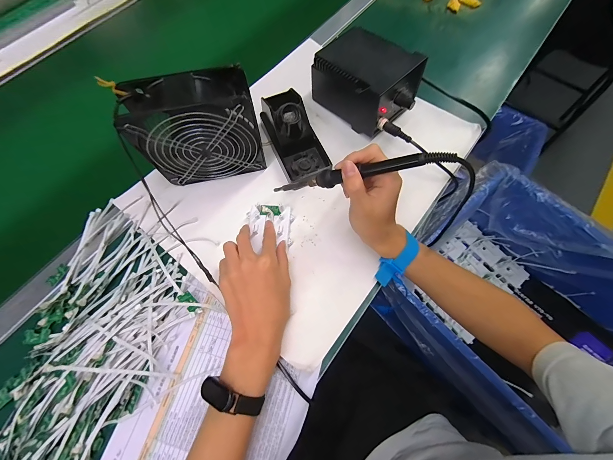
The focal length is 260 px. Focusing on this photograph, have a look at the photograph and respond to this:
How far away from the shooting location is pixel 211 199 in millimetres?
413

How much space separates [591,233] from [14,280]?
1406 millimetres

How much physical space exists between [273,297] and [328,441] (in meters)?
0.366

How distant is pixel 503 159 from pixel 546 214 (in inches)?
23.09

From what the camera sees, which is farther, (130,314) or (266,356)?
(130,314)

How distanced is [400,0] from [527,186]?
506 mm

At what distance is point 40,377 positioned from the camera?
0.997 ft

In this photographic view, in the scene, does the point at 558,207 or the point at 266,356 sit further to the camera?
the point at 558,207

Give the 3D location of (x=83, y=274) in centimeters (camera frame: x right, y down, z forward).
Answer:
(-30.5, 6.1, 35.7)

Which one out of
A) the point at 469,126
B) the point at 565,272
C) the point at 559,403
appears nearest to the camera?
the point at 559,403

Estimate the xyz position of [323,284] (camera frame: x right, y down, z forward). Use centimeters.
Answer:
(2.4, 7.4, 35.7)

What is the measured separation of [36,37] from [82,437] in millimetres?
753

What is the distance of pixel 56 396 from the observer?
0.939 feet

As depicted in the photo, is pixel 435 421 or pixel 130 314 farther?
pixel 435 421

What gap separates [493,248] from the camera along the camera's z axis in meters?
0.737

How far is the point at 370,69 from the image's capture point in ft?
1.256

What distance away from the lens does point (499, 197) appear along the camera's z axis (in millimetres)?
635

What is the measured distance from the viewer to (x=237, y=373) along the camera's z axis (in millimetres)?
265

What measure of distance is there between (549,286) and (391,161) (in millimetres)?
718

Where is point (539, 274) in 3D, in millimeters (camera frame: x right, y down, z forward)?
(612, 118, 685)

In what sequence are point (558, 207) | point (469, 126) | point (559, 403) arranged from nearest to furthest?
point (559, 403)
point (469, 126)
point (558, 207)

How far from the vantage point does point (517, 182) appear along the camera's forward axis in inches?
23.40

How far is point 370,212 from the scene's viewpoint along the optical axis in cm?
29.7
